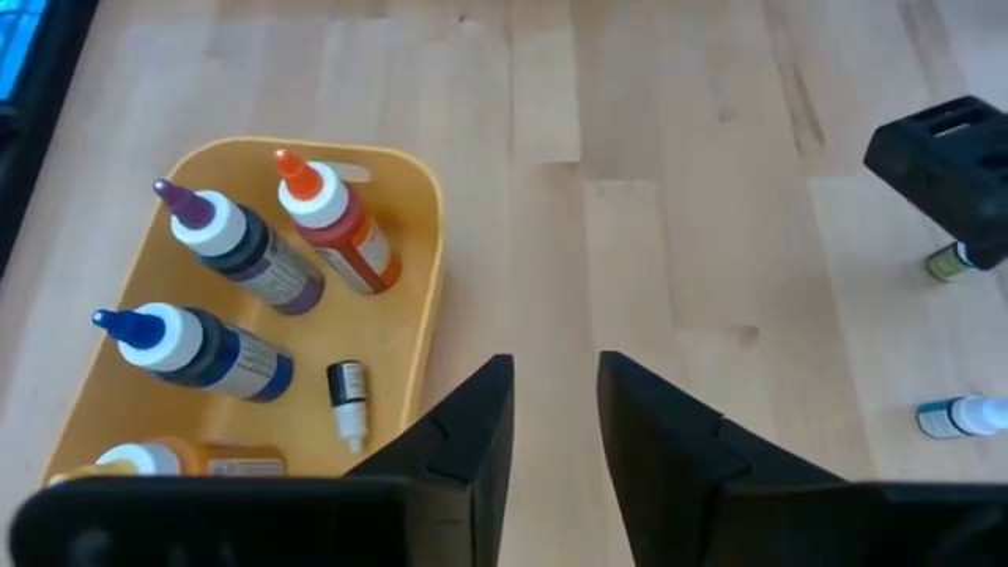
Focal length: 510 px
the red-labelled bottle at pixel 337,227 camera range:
24.0 cm
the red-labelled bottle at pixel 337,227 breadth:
3.1 cm
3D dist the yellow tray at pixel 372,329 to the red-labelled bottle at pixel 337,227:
8.4 cm
